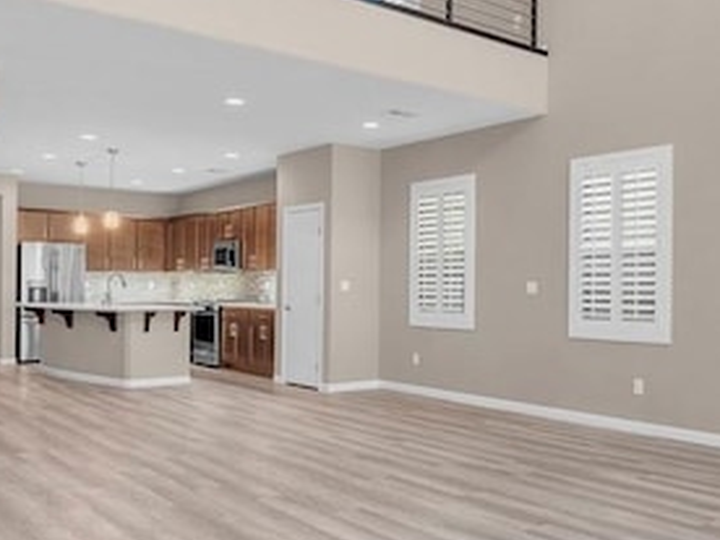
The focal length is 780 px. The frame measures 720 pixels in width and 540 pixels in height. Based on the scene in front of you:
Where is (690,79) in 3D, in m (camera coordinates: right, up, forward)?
(2.44, 1.40, 5.72)

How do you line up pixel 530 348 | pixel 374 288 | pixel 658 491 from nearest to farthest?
pixel 658 491 → pixel 530 348 → pixel 374 288

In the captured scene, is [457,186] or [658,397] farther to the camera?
[457,186]

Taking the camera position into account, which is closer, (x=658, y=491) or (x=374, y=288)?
(x=658, y=491)

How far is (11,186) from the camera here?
1087cm

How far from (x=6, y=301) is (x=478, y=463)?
8165 millimetres

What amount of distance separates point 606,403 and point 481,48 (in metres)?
3.03

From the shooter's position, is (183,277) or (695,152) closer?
(695,152)

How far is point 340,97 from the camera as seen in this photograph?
20.4ft

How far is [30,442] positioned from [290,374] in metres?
3.84

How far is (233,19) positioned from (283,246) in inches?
174

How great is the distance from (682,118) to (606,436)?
2.45 metres

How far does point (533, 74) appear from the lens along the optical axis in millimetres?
6683

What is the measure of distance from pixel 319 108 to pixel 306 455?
3002 millimetres

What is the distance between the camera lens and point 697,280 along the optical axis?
18.4ft

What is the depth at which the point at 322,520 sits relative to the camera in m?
3.61

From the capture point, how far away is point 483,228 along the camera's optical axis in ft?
24.1

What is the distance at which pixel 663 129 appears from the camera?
19.3ft

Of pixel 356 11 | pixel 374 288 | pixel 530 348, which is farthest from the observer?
pixel 374 288

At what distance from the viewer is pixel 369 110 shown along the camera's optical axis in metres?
6.68

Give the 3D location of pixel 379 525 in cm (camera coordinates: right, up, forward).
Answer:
(9, -118, 353)

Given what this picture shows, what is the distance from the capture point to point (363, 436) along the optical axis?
5703 mm

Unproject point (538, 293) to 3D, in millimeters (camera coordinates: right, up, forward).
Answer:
(1580, -215, 6771)
